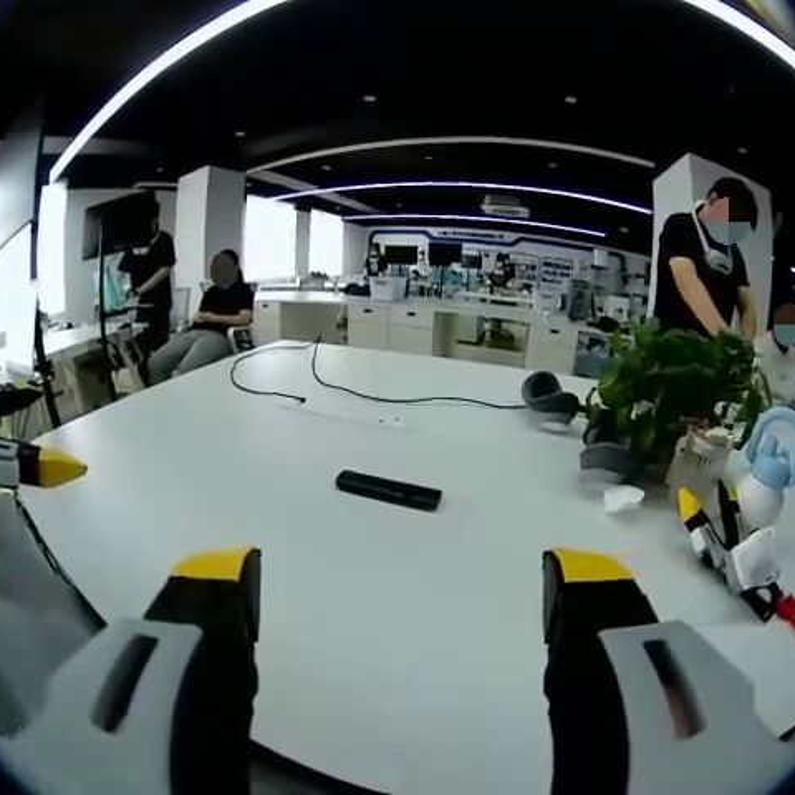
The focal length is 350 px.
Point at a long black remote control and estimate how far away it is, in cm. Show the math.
Location: (396, 492)
Edge pixels: (336, 479), (440, 502)
Span in the image = √((440 - 336)² + (502 - 479)²) = 107 px
Actual span ≈ 15.2 cm
Distance from the camera = focal length · actual span / span in the image = 350 · 15.2 / 107 = 49.7 cm
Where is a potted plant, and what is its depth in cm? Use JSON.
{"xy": [673, 381], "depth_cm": 43.6}
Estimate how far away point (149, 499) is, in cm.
40.1
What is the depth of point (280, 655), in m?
0.23
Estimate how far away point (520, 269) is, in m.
4.91
